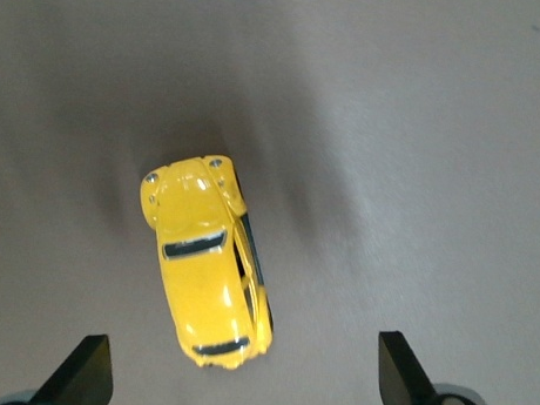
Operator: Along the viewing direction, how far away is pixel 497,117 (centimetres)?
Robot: About 21.3 centimetres.
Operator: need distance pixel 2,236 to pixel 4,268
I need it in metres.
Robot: That's roughly 0.016 metres.
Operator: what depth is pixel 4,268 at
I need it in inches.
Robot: Approximately 9.2 inches.
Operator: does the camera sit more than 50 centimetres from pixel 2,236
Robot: No.
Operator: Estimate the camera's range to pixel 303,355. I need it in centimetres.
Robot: Depth: 23.6 centimetres.
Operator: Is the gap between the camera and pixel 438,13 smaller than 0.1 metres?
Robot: No.
